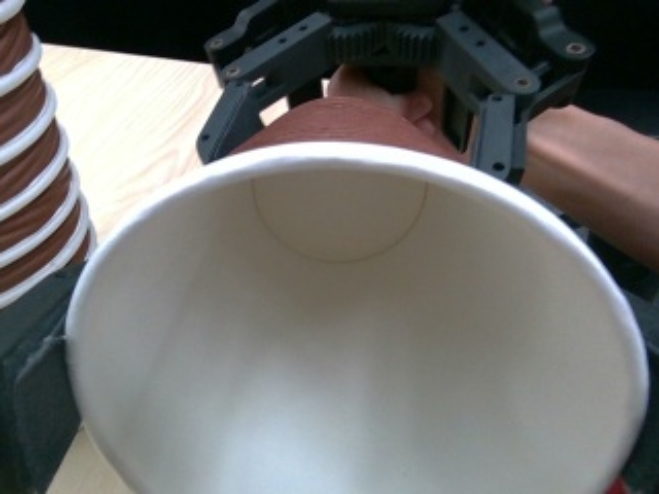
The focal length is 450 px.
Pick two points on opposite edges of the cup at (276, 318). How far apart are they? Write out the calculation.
True span ≈ 6.6 cm
Edge pixels: (68, 318), (633, 318)
Apparent span = 633 - 68 = 565 px
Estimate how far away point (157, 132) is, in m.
0.396
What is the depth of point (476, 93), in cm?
15.1
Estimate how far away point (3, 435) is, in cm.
5.2
